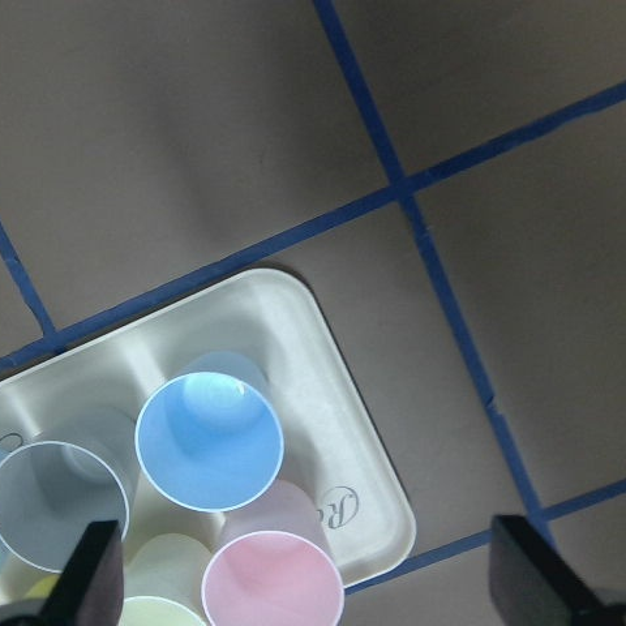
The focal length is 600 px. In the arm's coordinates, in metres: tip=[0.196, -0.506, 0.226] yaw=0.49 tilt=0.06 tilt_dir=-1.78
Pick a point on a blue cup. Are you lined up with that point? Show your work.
Blue cup: at (209, 440)
Where the gripper would land: (290, 349)
Error right in the picture ≈ -0.052 m
Error up in the picture ≈ -0.055 m
Picture right, in the arm's axes = (cos(yaw), sin(yaw)) = (cos(0.49), sin(0.49)) = (0.882, 0.471)
Picture up, in the arm's axes = (-sin(yaw), cos(yaw)) = (-0.471, 0.882)
Move = error right × picture right + error up × picture up = -0.052 × (0.882, 0.471) + (-0.055) × (-0.471, 0.882) = (-0.020, -0.073) m
Target = tip + move = (0.196, -0.506) + (-0.020, -0.073) = (0.176, -0.579) m
Length of the move = √((-0.020)² + (-0.073)²) = 0.076 m
Lined up (within 0.02 m)? 0.076 ≥ 0.02, so no
